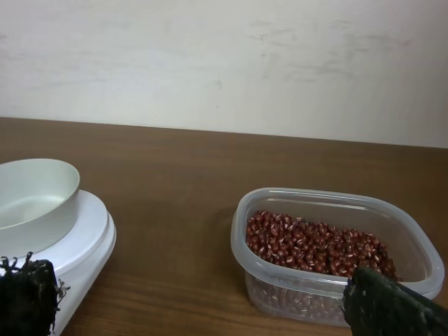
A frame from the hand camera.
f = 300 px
Prompt: What's the distance from the claw tips to the scale at (78,255), in mm? A rough figure will do.
Response: 223

